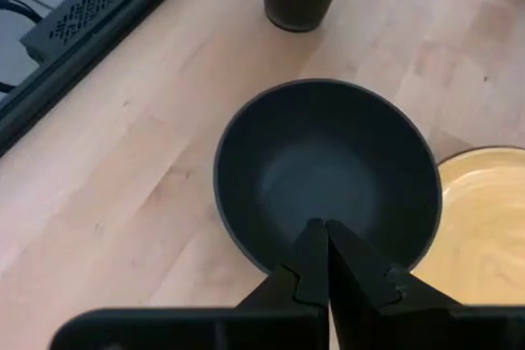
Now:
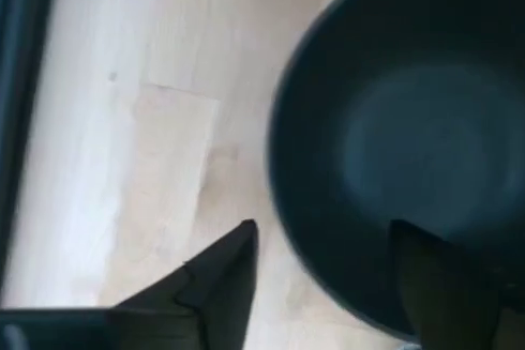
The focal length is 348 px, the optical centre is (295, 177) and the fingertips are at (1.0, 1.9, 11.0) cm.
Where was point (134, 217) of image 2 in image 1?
[89, 196]
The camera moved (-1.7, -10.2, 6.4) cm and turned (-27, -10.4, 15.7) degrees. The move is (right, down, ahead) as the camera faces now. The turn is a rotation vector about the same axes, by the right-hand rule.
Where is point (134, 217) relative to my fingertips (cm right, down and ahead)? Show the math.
In image 1: (89, 196)
Lens distortion: small
Without the rotation = (89, 196) rotated by (27, 10.4, -15.7) degrees = (149, 78)
Disparity in y = 78 - 217 = -139 px
Pixels from centre = 78 - 177 = -99 px
Depth = (focal length * move down - pixels from centre * move ahead) / disparity = (348 * (-10.2) - (-99) * 6.4) / (-139) = (-3549.6 - (-633.6)) / (-139) = -2916 / (-139) = 21.0 cm
Right of the camera = (x - centre x) * depth / focal length = (134 - 295) * 21.0 / 348 = -9.7 cm
Down from the camera = (y - centre y) * depth / focal length = (217 - 177) * 21.0 / 348 = 2.4 cm
Offset = (right, down, depth) - fingertips = (-9.7, 2.4, 21.0) - (1.0, 1.9, 11.0) = (-10.7, 0.5, 10.0) cm
Between the fingers? no
